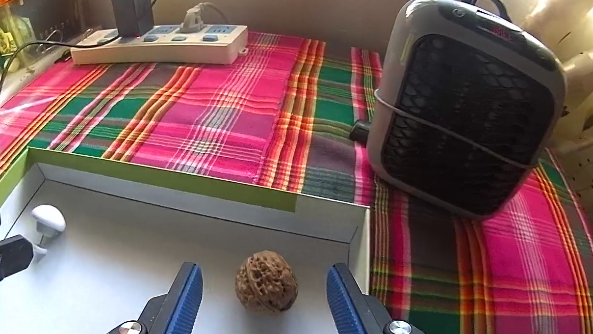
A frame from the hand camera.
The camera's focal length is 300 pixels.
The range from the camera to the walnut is 129 millimeters.
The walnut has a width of 28 millimeters.
